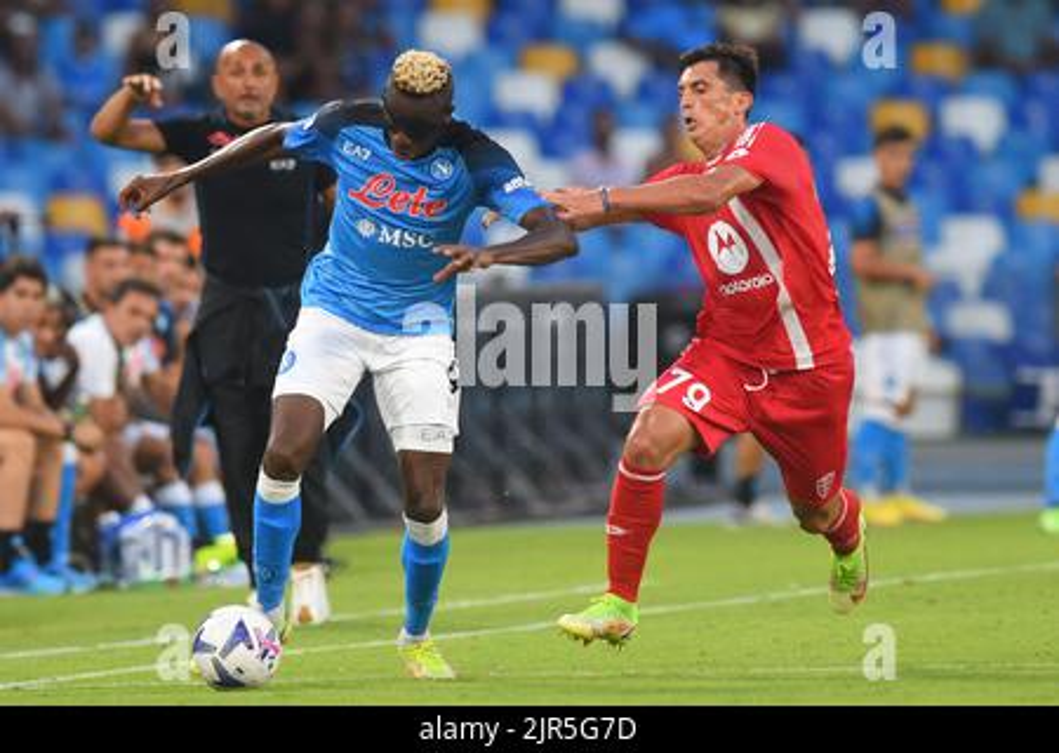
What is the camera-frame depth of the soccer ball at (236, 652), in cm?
943.0
